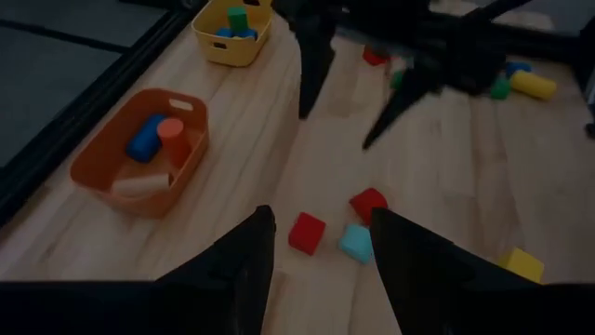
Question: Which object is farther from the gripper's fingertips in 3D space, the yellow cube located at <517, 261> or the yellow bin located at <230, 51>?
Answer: yellow bin

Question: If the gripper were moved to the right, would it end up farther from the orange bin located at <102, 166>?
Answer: Yes

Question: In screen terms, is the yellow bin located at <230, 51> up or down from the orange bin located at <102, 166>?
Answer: up

